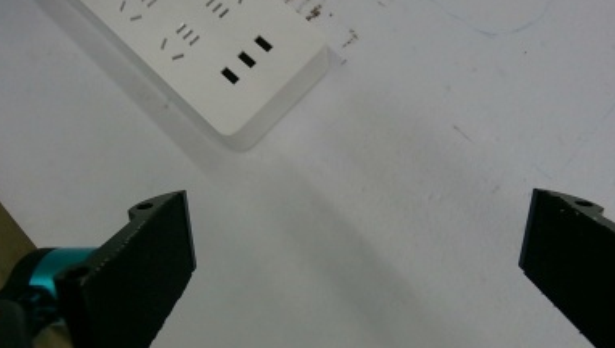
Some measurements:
Point <70, 16>: more than 50 cm from the lens or not? (Y/N)
N
What distance is point <145, 297> from the camera at? Tell me briefly.
Roughly 7.6 cm.
What's the distance to point <482, 326> from the camera position? Answer in a sentence.
The camera is 18.8 cm from point <482, 326>.
Looking at this photo, what's the depth of point <499, 128>? Tell me briefly.
Roughly 21.4 cm from the viewpoint.
Distance of point <247, 21> from camera < 52 cm? (Y/N)
Y
Give the depth of point <179, 70> relative to the camera. Tell me briefly.
21.3 cm, roughly.
